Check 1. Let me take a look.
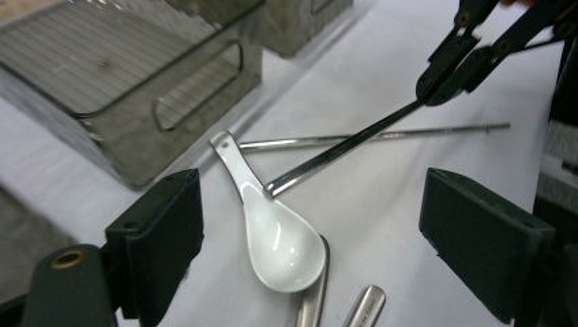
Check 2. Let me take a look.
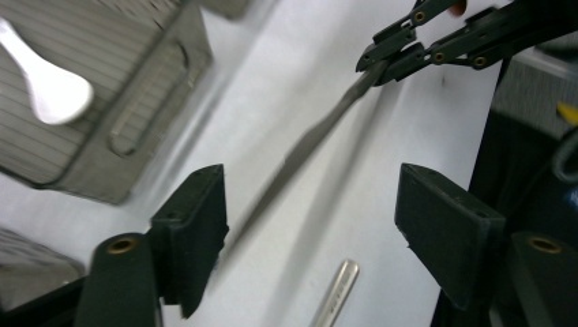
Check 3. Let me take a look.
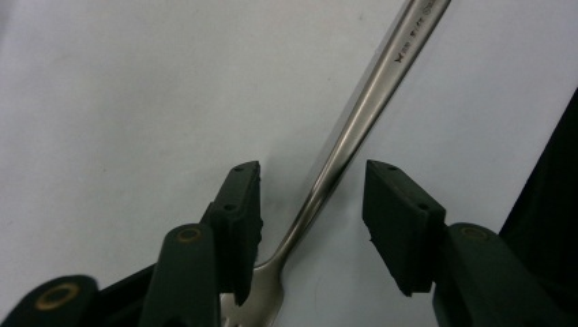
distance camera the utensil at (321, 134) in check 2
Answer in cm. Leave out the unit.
24.1

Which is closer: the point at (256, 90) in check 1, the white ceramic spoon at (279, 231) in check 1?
white ceramic spoon at (279, 231) in check 1

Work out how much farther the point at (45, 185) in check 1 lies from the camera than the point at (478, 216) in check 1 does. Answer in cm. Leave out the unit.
12.8

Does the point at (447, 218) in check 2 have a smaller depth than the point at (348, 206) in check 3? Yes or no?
yes

